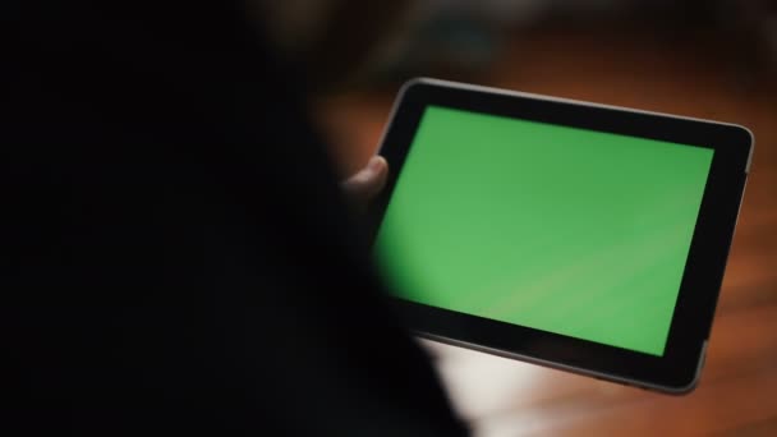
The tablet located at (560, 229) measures 0.234 metres across.
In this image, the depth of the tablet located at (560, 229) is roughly 0.912 metres.
